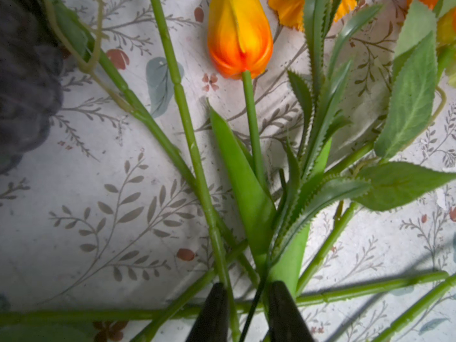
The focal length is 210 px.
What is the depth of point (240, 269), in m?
0.124
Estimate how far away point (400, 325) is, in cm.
14.5
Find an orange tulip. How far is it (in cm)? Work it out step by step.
Location: (240, 42)
Edges: (208, 32), (270, 27)
Size in pixels = √((270 - 208)² + (32 - 27)²) = 62 px
True size ≈ 3.0 cm
Depth = focal length · true size / size in pixels = 210 · 3.0 / 62 = 10.2 cm
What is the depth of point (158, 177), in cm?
11.5
